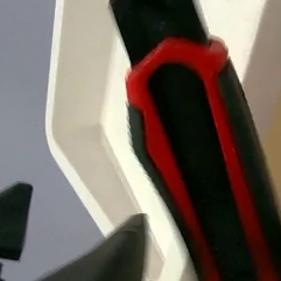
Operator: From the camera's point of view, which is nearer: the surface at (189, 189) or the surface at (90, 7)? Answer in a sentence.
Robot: Between the surface at (90, 7) and the surface at (189, 189), the nearer to the camera turns out to be the surface at (189, 189).
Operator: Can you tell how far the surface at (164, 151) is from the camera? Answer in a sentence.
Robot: The distance between the lens and the surface at (164, 151) is 0.117 meters.
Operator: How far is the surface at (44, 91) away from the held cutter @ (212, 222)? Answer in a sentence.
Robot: The surface at (44, 91) and the held cutter @ (212, 222) sit about 0.544 meters from each other.
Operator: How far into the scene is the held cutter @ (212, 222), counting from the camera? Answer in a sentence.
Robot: From where the picture was taken, the held cutter @ (212, 222) is about 0.122 meters away.
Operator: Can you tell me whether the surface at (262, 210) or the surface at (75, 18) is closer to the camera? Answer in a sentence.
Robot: Of the surface at (262, 210) and the surface at (75, 18), the shallower in depth is the surface at (262, 210).
